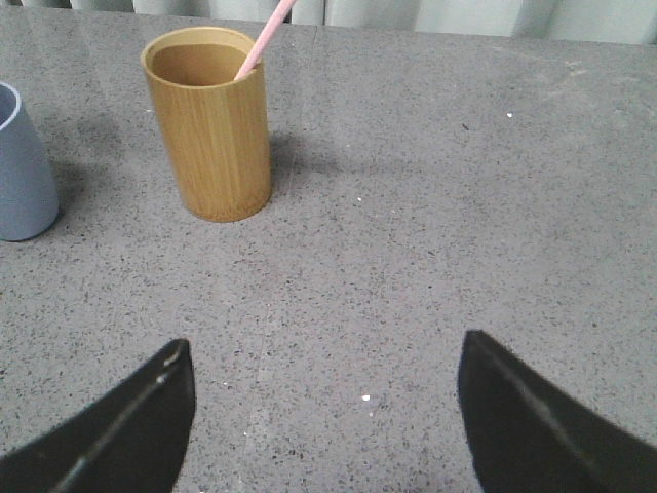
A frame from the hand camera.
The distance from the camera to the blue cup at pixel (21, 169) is 35.8 centimeters.
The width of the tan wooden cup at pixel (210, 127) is 7.6 centimeters.
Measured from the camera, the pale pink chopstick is 31.3 centimeters away.
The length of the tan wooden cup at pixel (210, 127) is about 14.6 centimeters.
